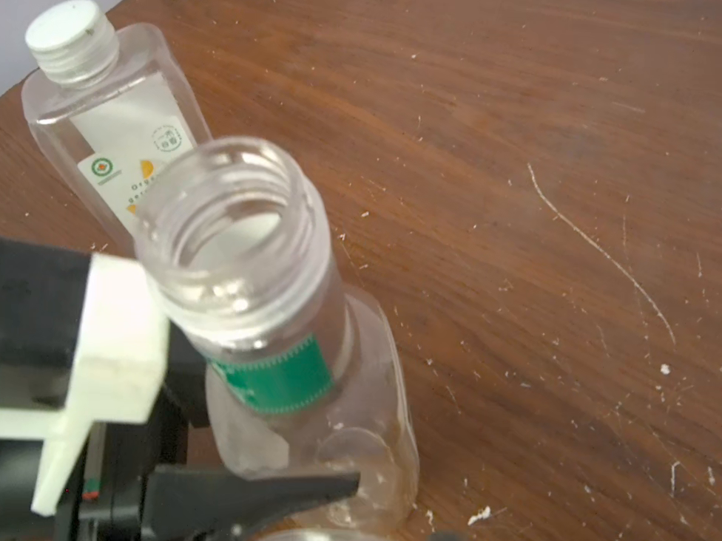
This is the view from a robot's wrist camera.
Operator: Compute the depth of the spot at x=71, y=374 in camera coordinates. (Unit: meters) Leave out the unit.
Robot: 0.122
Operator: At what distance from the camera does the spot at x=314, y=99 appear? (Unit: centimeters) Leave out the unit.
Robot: 44.0
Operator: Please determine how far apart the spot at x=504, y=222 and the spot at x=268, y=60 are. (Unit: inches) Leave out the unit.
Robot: 11.2
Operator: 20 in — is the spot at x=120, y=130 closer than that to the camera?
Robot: Yes
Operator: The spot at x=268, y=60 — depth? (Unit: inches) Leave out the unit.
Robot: 19.0
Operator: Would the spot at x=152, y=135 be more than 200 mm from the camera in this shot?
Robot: Yes
